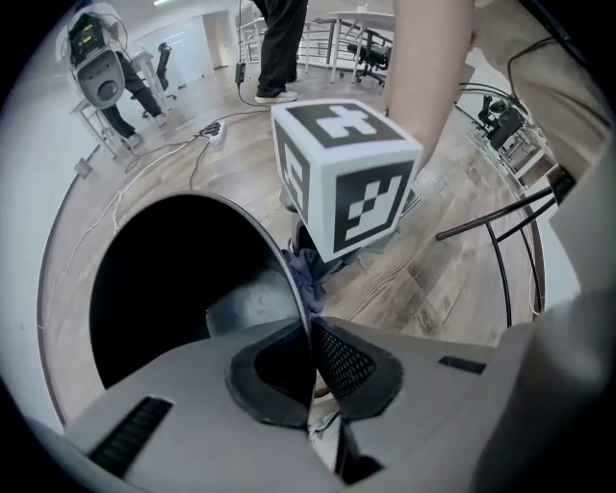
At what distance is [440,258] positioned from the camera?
0.356 meters

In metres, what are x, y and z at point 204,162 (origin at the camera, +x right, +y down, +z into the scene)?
(-0.431, -0.347, 0.474)

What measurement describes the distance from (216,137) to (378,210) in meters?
0.785

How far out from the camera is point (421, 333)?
280mm

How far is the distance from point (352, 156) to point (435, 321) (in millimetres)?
467

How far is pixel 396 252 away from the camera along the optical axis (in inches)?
14.04

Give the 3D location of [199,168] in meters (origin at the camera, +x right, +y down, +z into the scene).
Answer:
(-0.437, -0.309, 0.460)

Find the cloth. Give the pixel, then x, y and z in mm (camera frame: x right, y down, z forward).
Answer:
(310,272), at (2, 35, 193)

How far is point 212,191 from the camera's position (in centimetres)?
41.5

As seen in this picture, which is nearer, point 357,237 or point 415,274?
point 357,237

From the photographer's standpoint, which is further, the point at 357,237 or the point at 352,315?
the point at 352,315

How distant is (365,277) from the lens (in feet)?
1.081

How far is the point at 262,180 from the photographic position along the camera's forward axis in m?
0.433

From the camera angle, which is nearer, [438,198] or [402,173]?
[402,173]

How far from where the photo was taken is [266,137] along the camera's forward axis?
1.763 ft

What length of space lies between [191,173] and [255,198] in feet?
1.147

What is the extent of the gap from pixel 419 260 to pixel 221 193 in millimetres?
630

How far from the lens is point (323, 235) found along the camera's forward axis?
0.076 metres
